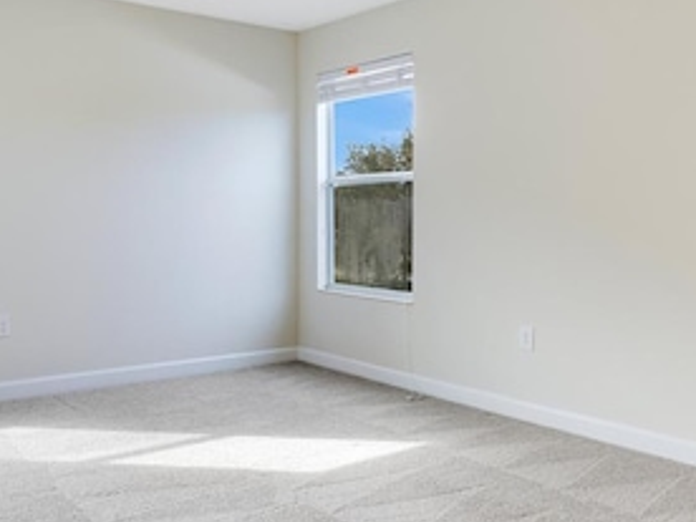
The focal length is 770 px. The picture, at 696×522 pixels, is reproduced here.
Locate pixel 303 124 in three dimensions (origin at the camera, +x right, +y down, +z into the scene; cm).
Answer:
(-34, -97, 545)

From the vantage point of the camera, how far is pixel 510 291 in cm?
425

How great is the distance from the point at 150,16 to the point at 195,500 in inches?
123

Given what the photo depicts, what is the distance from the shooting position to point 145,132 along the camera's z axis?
15.4 feet

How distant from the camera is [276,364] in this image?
17.6 ft

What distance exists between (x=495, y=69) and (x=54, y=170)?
253 centimetres

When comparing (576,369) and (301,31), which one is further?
(301,31)

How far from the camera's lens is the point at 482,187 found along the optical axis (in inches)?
172

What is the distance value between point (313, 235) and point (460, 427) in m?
1.93

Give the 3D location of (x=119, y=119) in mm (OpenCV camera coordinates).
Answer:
(-1413, -869, 4567)

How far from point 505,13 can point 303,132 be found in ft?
5.75

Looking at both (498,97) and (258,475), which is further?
(498,97)

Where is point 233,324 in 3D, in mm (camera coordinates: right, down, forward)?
(-800, 429, 5182)

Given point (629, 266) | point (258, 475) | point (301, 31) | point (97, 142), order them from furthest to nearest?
point (301, 31)
point (97, 142)
point (629, 266)
point (258, 475)

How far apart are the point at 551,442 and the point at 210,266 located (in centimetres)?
237

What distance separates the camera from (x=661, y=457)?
3640 mm

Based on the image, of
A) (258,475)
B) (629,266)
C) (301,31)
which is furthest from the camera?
(301,31)

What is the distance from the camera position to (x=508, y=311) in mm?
4266

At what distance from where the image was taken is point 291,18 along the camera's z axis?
5089mm

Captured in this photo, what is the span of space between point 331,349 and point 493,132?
1.88 metres

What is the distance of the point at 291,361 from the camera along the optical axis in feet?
18.0

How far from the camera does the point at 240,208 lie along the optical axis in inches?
205

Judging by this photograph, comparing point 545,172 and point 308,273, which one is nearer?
point 545,172
